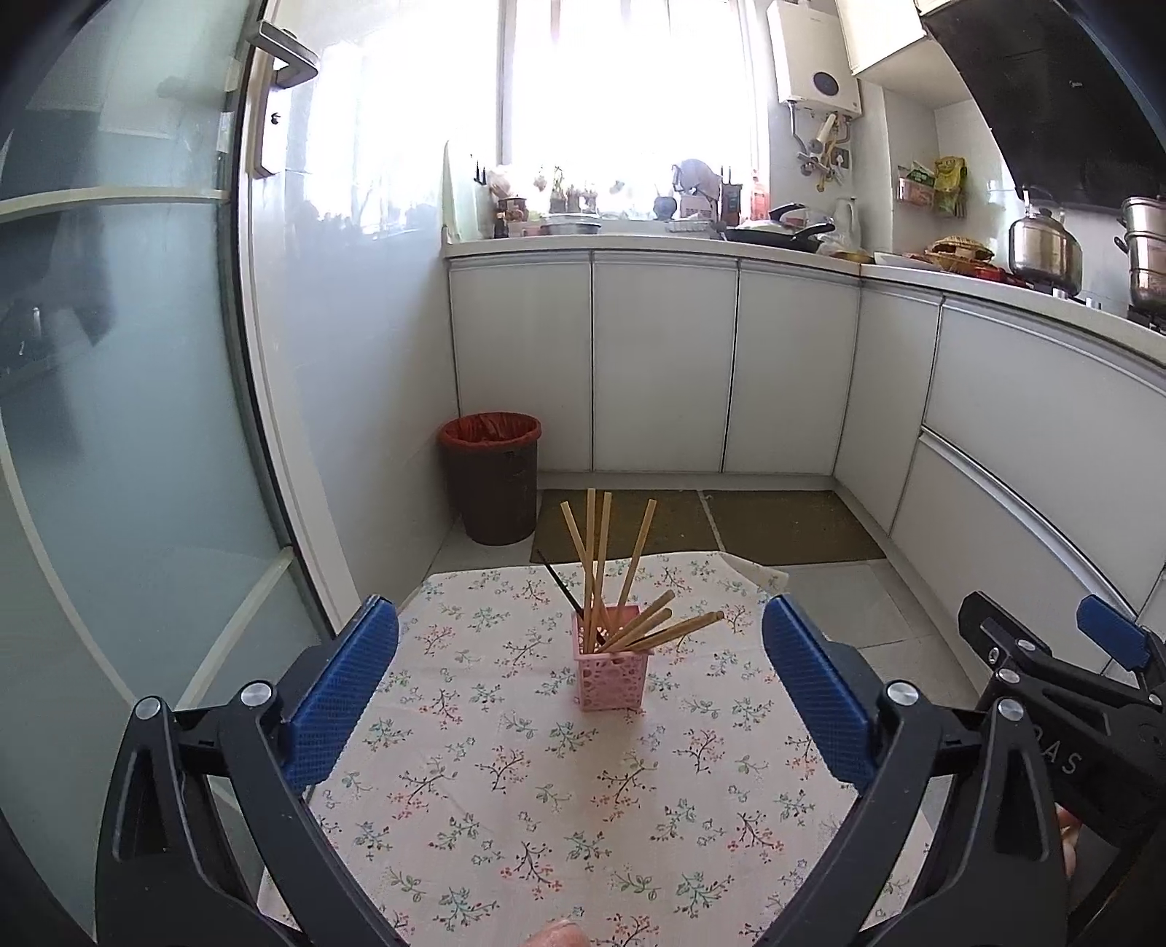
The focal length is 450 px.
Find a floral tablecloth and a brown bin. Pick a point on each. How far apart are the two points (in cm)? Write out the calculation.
Floral tablecloth: at (509, 801), depth: about 34.3 cm
Brown bin: at (492, 478), depth: about 108.2 cm
Offset in the image plane: about 34.3 cm
Depth offset = 108.2 - 34.3 = 73.9 cm
Total distance = sqrt(offset in the image plane^2 + depth offset^2) = sqrt(34.3^2 + 73.9^2) = 81.5 cm
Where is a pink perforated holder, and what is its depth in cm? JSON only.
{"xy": [612, 677], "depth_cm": 42.3}
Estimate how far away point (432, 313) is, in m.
1.048
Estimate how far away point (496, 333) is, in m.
1.196
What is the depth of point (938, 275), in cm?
68.9
